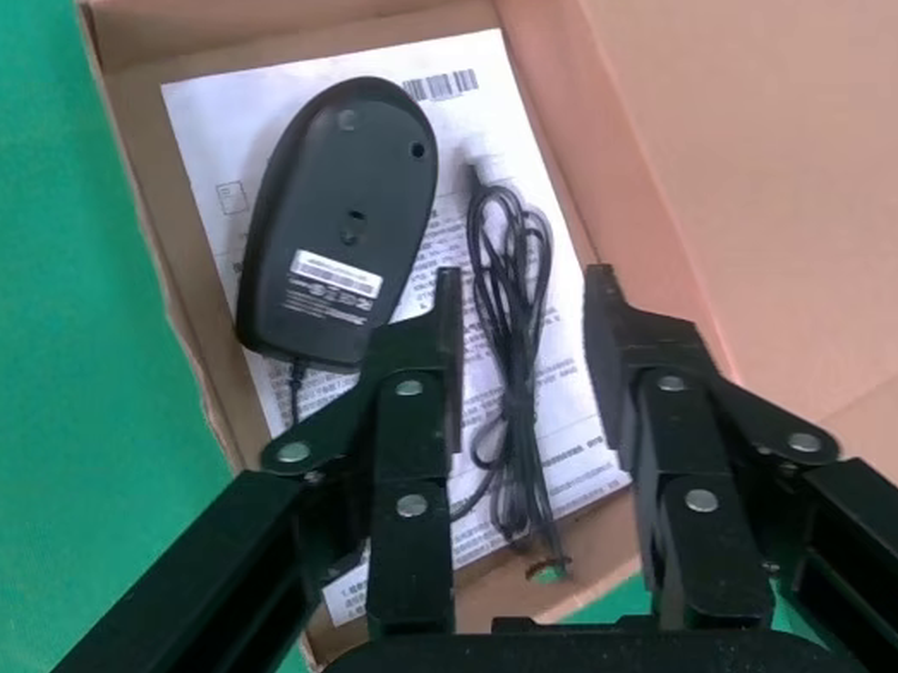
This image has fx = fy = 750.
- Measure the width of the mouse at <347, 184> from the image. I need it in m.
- about 0.058 meters
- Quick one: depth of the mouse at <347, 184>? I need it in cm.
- about 24.9 centimeters
